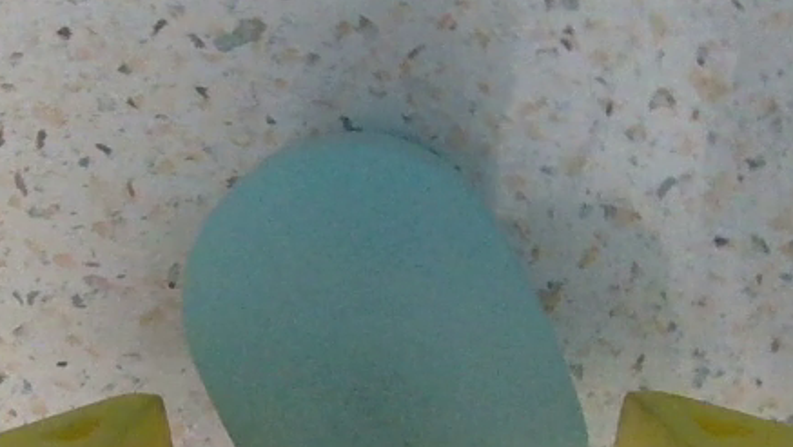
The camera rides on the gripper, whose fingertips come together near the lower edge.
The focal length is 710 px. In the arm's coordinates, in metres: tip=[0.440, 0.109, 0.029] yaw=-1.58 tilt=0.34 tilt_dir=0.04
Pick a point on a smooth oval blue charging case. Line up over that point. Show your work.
Smooth oval blue charging case: pixel (372, 340)
Going straight down, the gripper lands at: (392, 429)
Offset right in the picture ≈ -0.002 m
Offset up in the picture ≈ 0.017 m
Picture right, in the arm's axes = (cos(yaw), sin(yaw)) = (cos(-1.58), sin(-1.58)) = (-0.009, -1.000)
Picture up, in the arm's axes = (-sin(yaw), cos(yaw)) = (1.000, -0.009)
Move = offset right × picture right + offset up × picture up = -0.002 × (-0.009, -1.000) + 0.017 × (1.000, -0.009) = (0.017, 0.002) m
Target = tip + move = (0.440, 0.109) + (0.017, 0.002) = (0.457, 0.111) m
Distance to move = √(0.017² + 0.002²) = 0.017 m
Lined up before moving (within 0.02 m)? 0.017 < 0.02, so yes
